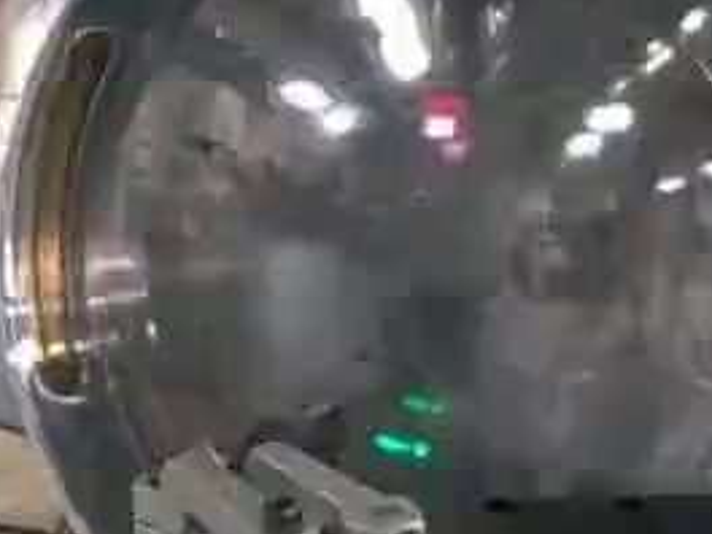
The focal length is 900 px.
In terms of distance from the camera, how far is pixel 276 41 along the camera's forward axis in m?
0.487

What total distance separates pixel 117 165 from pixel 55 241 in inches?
2.03

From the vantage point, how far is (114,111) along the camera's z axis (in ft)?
1.681

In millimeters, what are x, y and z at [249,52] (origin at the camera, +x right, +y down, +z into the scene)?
(-56, -117, 493)

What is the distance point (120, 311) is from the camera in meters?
0.523

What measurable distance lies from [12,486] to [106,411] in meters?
0.070

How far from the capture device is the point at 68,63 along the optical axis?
500mm

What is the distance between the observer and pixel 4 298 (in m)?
0.506

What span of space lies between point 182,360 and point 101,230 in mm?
84

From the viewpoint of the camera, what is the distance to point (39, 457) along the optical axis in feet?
1.657

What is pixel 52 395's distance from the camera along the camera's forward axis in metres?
0.502

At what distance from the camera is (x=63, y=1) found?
1.603 feet

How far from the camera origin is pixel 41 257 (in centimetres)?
51.2

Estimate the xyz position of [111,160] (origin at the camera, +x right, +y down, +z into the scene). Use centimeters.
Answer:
(-13.2, -6.0, 51.8)

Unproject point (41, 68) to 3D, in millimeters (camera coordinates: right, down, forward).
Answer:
(-163, -106, 499)
